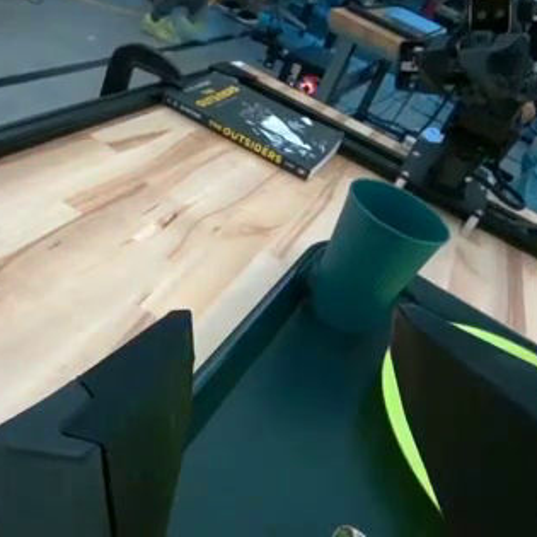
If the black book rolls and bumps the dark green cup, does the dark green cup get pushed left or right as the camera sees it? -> Right.
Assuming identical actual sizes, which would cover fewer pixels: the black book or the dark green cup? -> The black book.
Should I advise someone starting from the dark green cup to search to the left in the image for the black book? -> Yes.
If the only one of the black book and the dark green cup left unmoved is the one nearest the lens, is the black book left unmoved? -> No.
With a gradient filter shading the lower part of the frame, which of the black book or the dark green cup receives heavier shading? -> The dark green cup.
